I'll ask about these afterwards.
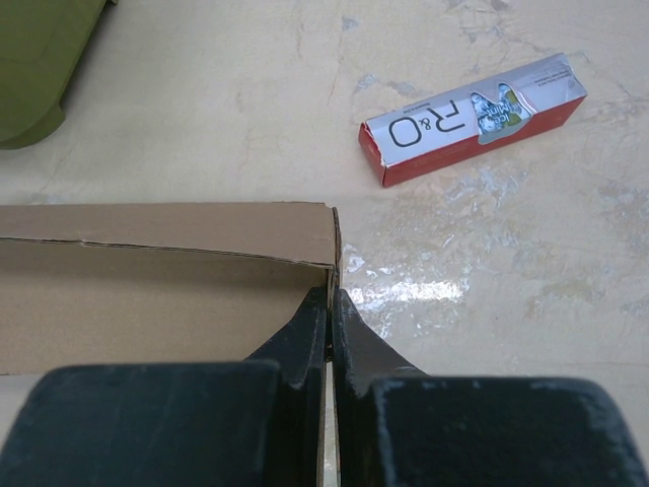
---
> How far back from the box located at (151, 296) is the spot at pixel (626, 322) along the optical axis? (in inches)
6.8in
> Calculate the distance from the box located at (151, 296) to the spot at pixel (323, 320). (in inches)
3.3in
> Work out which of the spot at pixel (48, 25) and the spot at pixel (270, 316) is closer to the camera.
the spot at pixel (270, 316)
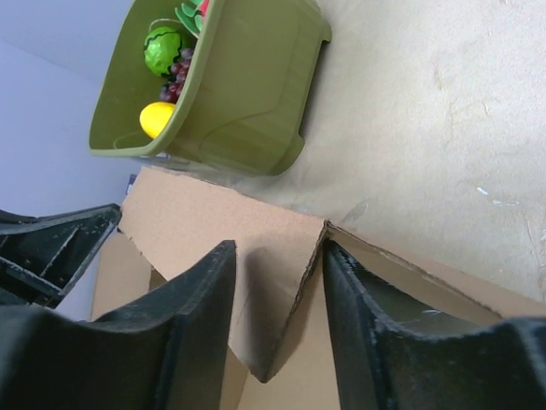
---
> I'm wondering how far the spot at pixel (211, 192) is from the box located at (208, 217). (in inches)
0.7in
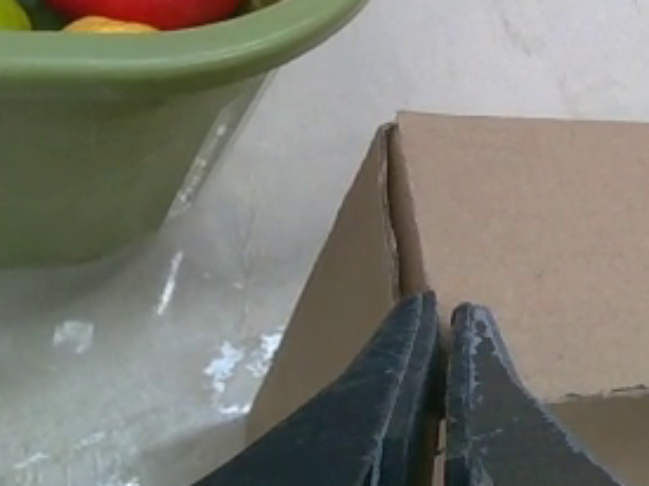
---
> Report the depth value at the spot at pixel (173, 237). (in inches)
13.5in
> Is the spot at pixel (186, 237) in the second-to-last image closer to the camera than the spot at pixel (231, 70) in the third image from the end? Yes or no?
yes
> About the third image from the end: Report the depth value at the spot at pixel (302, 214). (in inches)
6.3in
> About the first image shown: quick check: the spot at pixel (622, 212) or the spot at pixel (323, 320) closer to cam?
the spot at pixel (323, 320)
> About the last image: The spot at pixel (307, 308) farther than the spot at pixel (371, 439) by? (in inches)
4.9in
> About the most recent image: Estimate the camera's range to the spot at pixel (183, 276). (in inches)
13.3in
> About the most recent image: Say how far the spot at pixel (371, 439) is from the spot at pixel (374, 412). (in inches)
0.3in
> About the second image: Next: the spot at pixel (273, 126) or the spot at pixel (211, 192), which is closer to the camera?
the spot at pixel (211, 192)
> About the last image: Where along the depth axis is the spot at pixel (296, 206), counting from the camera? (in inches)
14.2in
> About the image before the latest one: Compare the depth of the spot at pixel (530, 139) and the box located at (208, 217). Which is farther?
the spot at pixel (530, 139)
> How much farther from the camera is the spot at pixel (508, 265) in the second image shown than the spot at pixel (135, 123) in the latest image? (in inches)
1.5in
